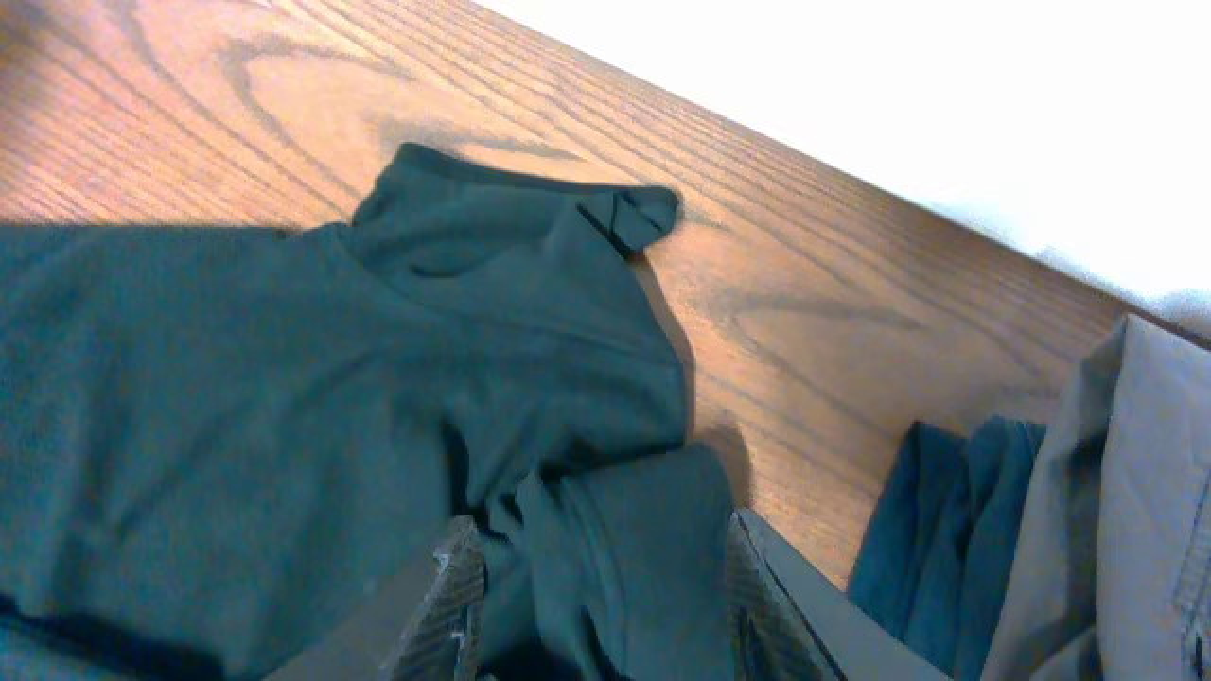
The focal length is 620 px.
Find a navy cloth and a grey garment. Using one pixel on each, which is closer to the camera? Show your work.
Navy cloth: at (935, 557), depth ≈ 24.6 cm
Grey garment: at (1104, 613), depth ≈ 18.8 cm
Comparison: 18.8 < 24.6
Answer: grey garment
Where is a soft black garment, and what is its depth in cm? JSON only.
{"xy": [288, 394], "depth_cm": 29.4}
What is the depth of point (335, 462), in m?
0.284
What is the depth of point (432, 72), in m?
0.352
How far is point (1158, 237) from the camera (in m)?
0.274
